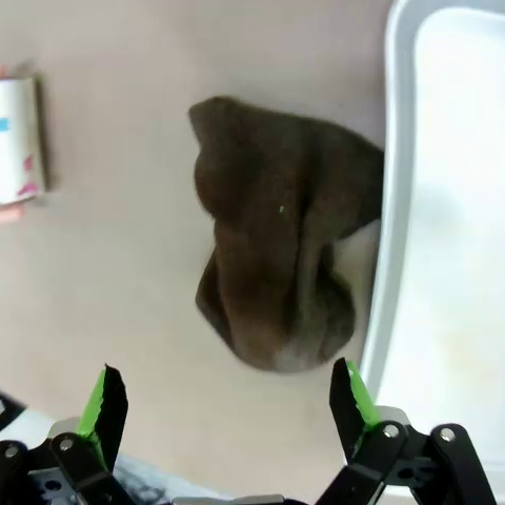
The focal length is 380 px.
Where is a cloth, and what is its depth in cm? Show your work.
Position in the image: (286, 264)
Edges: (286, 114), (286, 372)
Size in the image = 372 - 114 = 258 px
Real size ≈ 15.6 cm
Distance = focal length * real size / size in the image = 380 * 15.6 / 258 = 23.0 cm
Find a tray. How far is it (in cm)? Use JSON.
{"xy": [465, 210], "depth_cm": 18.9}
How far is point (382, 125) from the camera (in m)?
0.20
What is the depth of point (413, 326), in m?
0.22
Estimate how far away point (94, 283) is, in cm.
34.1
